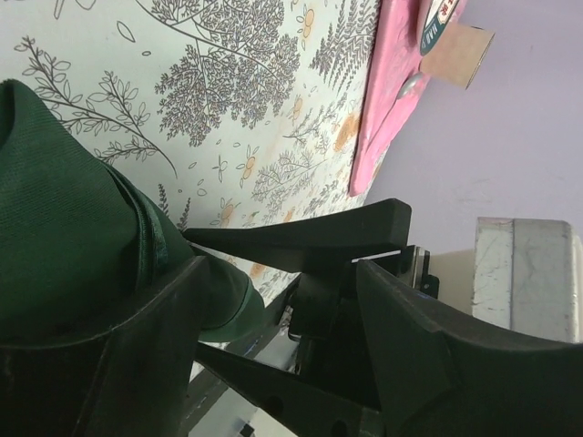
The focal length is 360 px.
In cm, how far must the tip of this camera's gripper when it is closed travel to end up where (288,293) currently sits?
41.3

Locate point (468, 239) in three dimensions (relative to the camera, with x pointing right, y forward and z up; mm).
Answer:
(391, 754, -38)

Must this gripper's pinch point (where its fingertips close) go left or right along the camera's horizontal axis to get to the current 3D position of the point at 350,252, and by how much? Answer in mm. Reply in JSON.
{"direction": "right", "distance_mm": 31}

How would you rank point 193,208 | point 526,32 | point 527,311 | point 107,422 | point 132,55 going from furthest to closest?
point 526,32 > point 193,208 > point 132,55 > point 527,311 > point 107,422

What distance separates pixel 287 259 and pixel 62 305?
113mm

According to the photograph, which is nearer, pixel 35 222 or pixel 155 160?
pixel 35 222

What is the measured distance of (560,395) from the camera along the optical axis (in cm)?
4.4

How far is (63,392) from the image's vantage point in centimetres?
5.5

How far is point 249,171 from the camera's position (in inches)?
9.58

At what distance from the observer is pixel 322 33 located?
0.792 feet

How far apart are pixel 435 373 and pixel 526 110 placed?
0.745 m

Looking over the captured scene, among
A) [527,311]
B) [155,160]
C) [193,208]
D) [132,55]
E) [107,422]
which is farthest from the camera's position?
[193,208]

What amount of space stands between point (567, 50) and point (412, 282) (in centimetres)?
69.4

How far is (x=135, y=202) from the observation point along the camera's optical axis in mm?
123

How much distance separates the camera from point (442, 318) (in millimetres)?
84

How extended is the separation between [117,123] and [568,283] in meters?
0.149

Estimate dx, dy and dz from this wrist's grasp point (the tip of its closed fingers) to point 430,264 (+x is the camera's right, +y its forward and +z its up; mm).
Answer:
(67, 10, -1)

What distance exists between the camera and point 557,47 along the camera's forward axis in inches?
23.72

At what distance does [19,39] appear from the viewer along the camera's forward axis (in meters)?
0.093

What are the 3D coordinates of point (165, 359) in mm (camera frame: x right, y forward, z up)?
(-33, 97, -38)

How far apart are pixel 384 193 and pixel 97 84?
29.36 inches

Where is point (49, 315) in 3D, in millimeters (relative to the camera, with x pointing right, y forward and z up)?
(-67, 100, -27)

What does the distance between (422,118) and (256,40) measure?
63.2 cm

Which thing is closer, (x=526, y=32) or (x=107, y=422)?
(x=107, y=422)

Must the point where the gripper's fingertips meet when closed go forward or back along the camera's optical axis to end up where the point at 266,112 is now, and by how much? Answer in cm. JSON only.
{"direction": "forward", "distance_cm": 7.6}

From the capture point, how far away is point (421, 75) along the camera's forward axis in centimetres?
56.5

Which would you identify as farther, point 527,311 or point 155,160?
point 155,160
